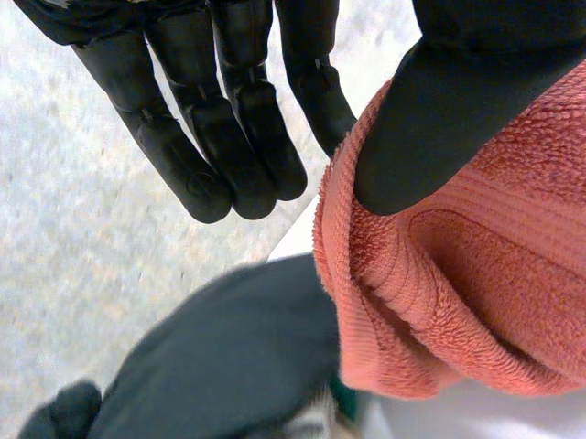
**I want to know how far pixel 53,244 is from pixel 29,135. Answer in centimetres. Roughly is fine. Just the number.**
16

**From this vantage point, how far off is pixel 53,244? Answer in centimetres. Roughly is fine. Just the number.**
52

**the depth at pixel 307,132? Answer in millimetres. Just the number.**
695

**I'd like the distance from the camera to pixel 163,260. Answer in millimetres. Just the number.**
591

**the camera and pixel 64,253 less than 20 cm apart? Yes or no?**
No.

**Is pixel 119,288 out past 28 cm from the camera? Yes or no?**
Yes.

